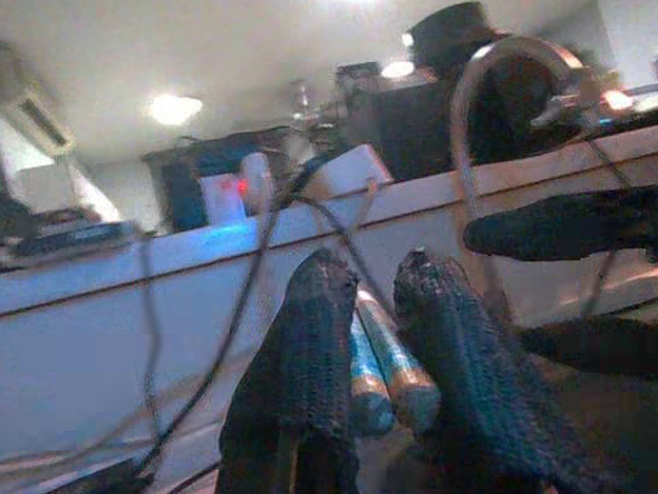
The surface at (69, 480) is how far from the camera? Give it in centimeters. Roughly 45.4cm from the viewpoint.
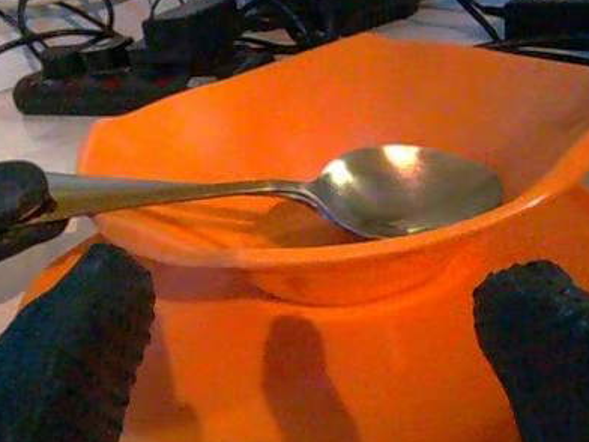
The surface at (538, 385) is how far from the camera? Give it in centimeters. Roughly 8.4cm from the viewpoint.
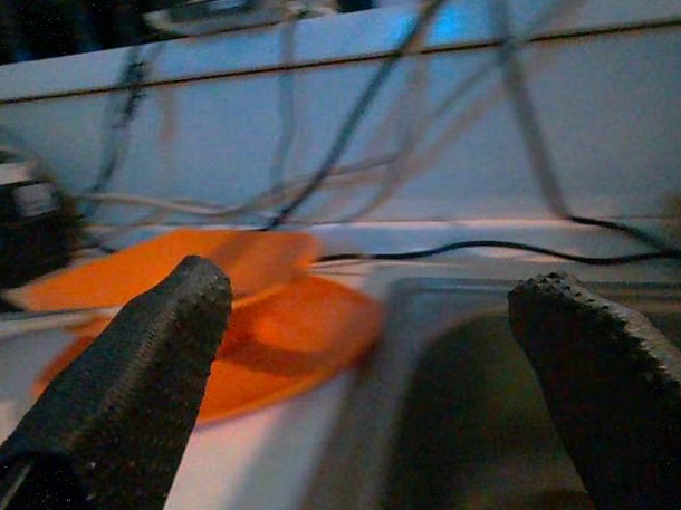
The surface at (363, 229) is how far from the camera? Give it in centimeters. Roughly 46.4cm from the viewpoint.
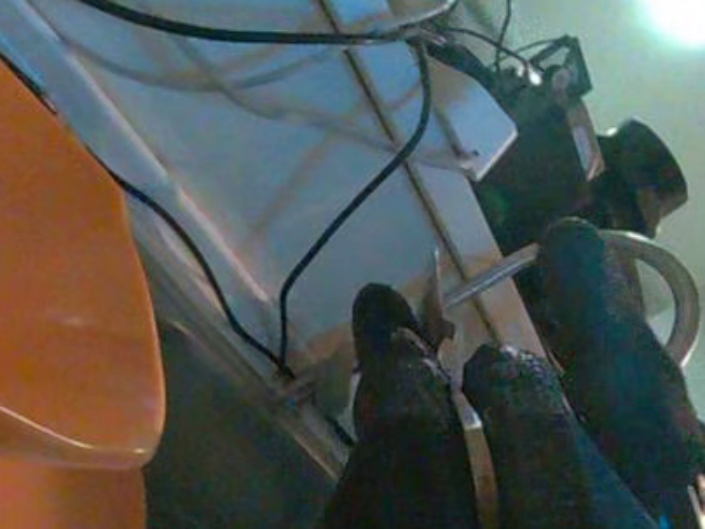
The surface at (585, 386) is how far from the camera? Give it in centimeters. Roughly 15.2cm from the viewpoint.
